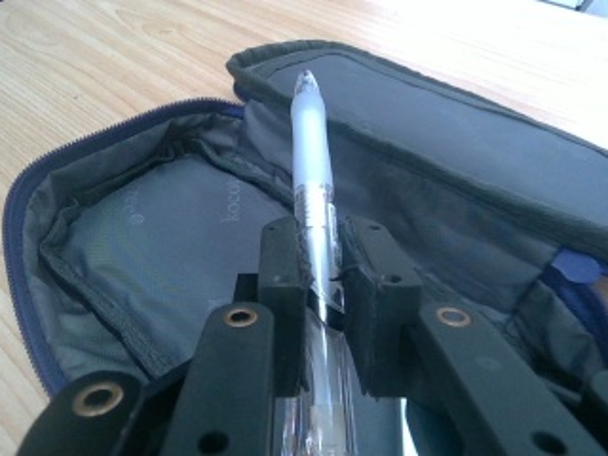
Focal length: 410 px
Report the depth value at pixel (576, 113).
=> 0.247 m
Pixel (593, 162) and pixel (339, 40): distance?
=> 0.186 m
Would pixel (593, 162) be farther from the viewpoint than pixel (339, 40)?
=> No
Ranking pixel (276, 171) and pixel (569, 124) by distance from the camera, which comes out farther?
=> Pixel (569, 124)
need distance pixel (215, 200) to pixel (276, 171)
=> 0.033 m
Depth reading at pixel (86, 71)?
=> 0.282 m
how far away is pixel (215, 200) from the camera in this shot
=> 0.197 m
